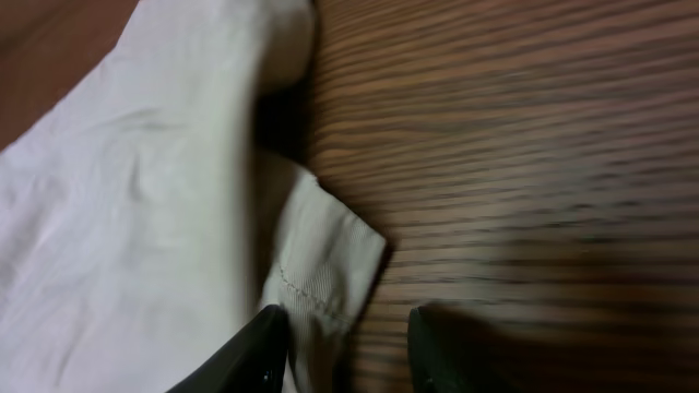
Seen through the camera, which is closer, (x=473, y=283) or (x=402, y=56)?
(x=473, y=283)

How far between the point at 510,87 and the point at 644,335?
0.071 metres

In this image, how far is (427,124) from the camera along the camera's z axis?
114mm

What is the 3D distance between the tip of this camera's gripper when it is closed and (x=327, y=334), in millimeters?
16

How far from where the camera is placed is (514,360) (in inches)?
3.51

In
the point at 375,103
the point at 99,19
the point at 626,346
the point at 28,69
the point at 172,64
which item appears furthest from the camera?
the point at 28,69

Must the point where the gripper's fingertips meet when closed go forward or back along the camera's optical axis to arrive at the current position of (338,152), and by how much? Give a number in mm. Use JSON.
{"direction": "forward", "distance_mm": 33}

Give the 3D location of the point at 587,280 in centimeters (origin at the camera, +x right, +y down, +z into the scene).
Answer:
(5.9, 2.1, 8.6)

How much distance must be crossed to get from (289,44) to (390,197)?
0.232 feet

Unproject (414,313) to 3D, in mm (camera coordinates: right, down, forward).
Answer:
(18, 31, 91)

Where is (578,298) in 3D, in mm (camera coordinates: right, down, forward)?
(57, 25, 86)

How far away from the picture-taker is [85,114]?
8.74 inches

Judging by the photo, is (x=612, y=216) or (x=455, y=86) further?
(x=455, y=86)

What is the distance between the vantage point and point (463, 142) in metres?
0.107

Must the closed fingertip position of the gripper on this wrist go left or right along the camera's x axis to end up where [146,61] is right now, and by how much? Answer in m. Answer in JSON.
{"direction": "left", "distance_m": 0.107}

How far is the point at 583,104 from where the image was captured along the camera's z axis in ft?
0.309

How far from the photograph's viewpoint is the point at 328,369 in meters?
0.106

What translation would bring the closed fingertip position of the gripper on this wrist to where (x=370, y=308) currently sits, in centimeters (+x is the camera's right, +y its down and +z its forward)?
(0.8, 0.0, 1.5)

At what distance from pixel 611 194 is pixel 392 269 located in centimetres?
6.0

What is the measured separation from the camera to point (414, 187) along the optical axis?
11.2 centimetres

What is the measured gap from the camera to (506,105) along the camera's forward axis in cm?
10.4

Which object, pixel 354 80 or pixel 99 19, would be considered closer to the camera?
pixel 354 80

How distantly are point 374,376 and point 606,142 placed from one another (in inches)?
3.56

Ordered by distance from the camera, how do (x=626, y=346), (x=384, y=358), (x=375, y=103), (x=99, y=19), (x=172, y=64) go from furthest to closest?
(x=99, y=19) → (x=172, y=64) → (x=375, y=103) → (x=384, y=358) → (x=626, y=346)

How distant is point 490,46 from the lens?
0.360ft

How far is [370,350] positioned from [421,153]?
0.063 m

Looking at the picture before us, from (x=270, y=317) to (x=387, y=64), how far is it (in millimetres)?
92
